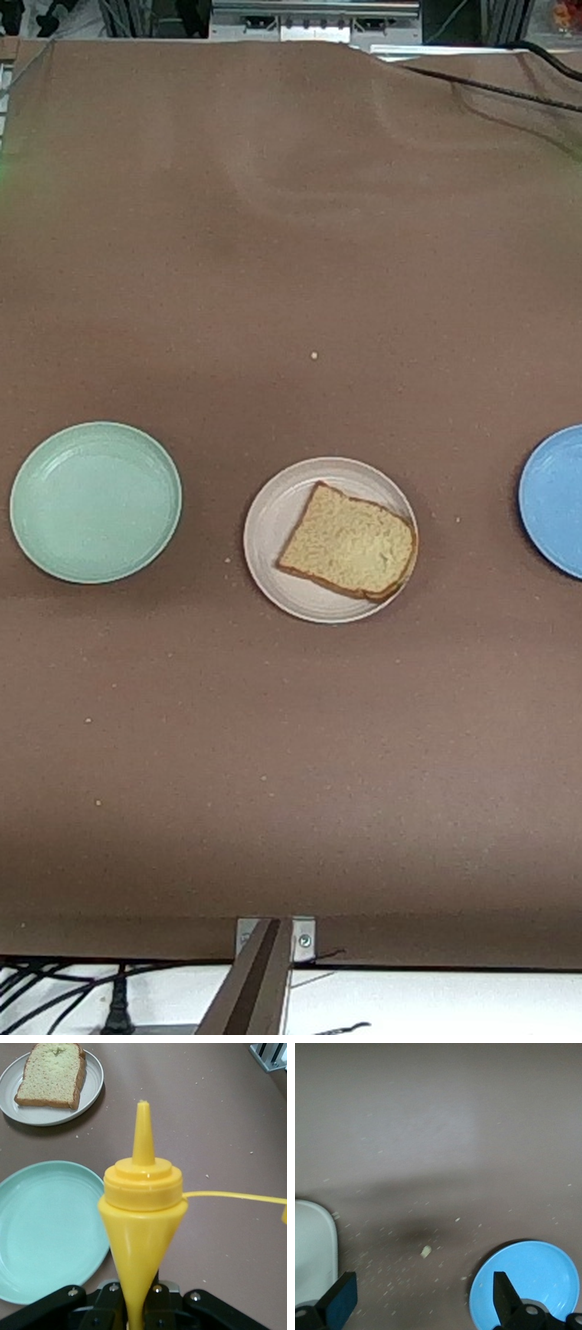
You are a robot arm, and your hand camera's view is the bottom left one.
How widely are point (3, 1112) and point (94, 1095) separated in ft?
0.517

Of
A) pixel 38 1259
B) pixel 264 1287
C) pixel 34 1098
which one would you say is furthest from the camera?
pixel 34 1098

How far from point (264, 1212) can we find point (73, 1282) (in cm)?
28.2

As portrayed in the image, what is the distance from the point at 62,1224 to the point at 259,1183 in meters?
0.304

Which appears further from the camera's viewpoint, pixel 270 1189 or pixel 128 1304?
pixel 270 1189

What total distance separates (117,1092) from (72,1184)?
0.205 m

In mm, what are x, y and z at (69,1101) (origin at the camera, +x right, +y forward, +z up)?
(-131, 422, 152)

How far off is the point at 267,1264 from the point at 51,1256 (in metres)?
0.297

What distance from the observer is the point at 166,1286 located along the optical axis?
0.119 m

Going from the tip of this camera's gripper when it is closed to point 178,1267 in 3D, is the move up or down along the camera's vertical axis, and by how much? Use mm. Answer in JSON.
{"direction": "down", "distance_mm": 50}

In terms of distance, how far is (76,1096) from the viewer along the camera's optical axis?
0.428m

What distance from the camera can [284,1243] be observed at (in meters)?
0.308

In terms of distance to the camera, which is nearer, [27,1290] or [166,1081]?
[27,1290]

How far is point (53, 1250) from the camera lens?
0.333 m

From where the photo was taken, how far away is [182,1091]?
1.434 ft

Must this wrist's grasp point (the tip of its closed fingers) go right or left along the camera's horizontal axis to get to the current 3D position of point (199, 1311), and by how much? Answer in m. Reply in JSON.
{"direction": "right", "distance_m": 0.023}

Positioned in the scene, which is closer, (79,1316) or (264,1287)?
(79,1316)

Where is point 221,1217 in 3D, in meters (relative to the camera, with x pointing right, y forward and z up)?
(0.115, 0.332, -0.045)

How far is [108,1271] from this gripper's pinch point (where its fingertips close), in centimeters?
17.1

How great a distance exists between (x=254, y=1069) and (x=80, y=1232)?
0.447 meters

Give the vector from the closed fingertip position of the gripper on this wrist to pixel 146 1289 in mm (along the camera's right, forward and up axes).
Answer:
(0, -54, 11)

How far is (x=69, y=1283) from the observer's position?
0.306 meters

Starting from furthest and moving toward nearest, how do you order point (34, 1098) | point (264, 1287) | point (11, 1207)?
point (34, 1098) → point (11, 1207) → point (264, 1287)

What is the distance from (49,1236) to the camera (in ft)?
1.121

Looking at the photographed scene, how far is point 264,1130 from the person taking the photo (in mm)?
385

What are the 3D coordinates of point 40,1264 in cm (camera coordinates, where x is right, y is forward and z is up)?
(-14.0, 32.6, -10.7)

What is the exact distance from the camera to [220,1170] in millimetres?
363
